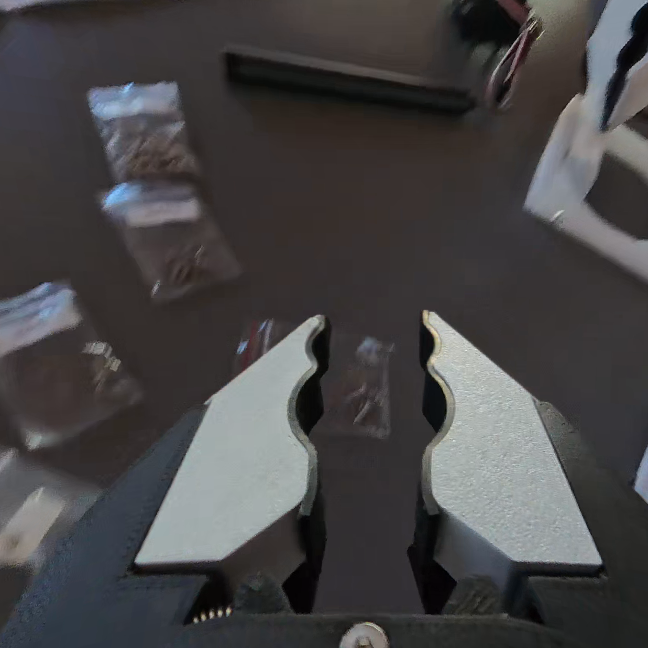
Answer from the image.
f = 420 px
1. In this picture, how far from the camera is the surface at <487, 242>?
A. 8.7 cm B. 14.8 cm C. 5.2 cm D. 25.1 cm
D
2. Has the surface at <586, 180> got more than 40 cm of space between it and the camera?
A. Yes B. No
B
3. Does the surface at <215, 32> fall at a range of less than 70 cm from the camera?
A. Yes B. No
A
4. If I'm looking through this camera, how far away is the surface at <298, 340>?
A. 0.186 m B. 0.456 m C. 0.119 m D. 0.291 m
C
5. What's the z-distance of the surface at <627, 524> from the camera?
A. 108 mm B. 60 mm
B
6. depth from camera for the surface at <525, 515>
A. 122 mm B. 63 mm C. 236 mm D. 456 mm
B
